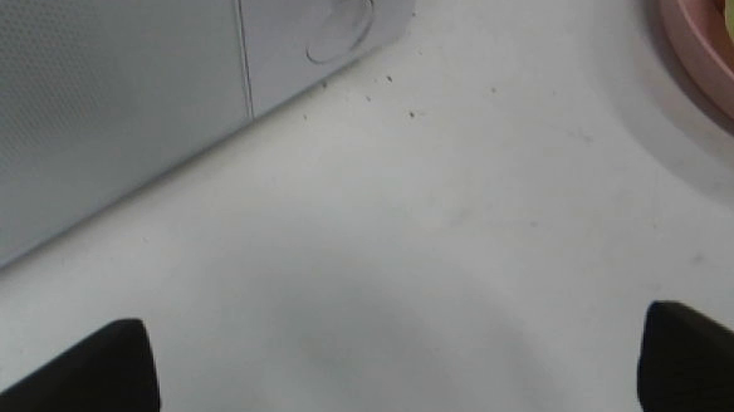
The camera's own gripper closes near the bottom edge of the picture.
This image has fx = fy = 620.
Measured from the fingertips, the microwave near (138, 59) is 5.9 in away.
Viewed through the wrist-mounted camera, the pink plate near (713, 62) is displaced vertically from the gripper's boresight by 1.6 in up.
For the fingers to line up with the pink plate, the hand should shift 6.2 in right.
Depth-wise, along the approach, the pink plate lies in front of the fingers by 8.4 in.
